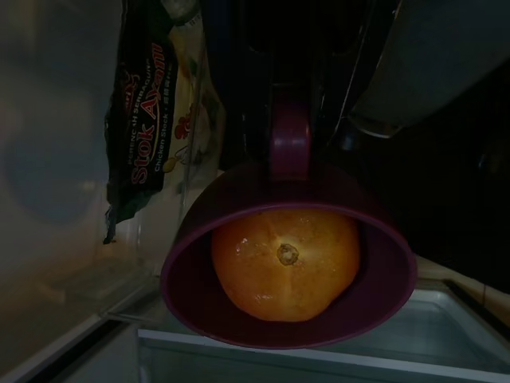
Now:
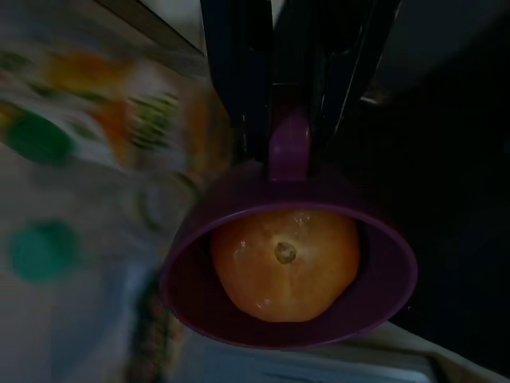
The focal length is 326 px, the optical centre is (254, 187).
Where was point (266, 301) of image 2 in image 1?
moved
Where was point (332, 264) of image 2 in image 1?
moved
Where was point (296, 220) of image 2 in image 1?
moved
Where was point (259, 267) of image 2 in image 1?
moved
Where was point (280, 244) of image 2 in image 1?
moved
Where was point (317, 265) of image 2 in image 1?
moved
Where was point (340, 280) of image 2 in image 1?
moved
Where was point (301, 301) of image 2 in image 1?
moved
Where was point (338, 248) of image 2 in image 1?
moved
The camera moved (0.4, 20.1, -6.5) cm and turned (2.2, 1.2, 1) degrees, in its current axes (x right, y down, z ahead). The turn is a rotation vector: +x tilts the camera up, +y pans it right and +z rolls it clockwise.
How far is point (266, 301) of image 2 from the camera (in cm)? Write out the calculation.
Same point in image 1: it moved, so can't triangulate
Depth by eye ≈ 12.2 cm
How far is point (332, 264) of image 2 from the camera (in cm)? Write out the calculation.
Same point in image 1: it moved, so can't triangulate
Depth by eye ≈ 12.0 cm
